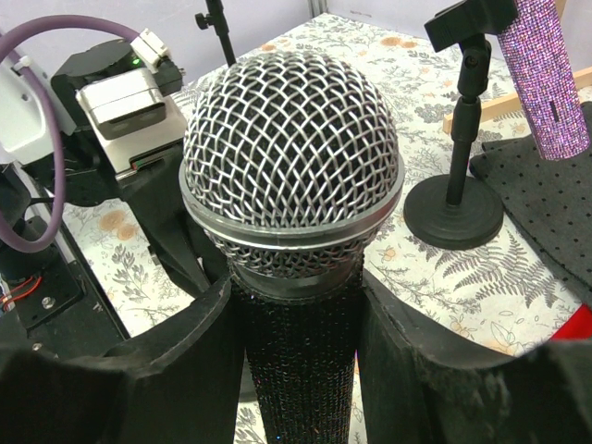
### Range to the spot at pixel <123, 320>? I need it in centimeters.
44.8 centimeters.

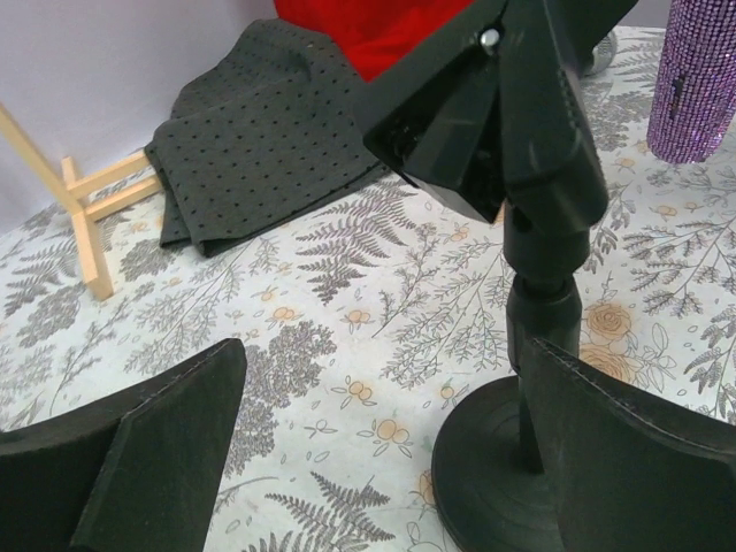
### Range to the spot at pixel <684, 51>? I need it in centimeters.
19.7 centimeters.

